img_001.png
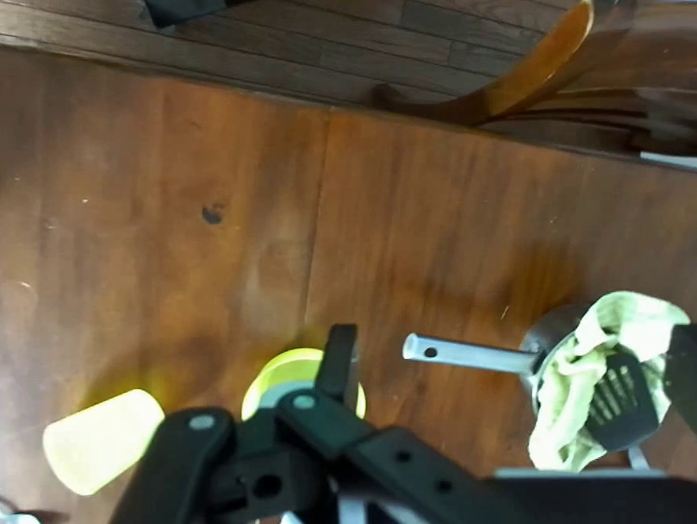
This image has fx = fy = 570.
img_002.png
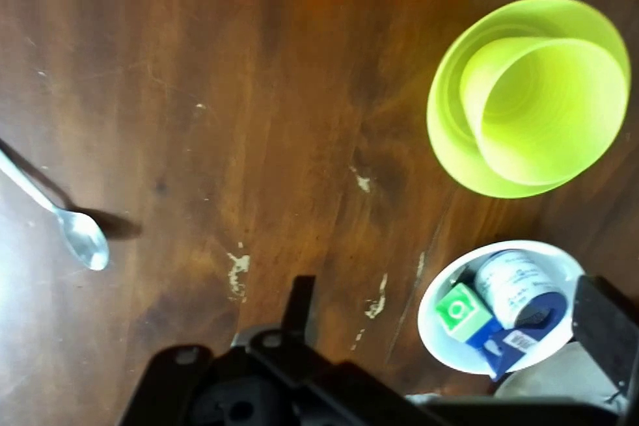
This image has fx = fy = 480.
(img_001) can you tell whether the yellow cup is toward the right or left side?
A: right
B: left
B: left

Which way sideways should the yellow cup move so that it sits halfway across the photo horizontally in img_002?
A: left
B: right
A: left

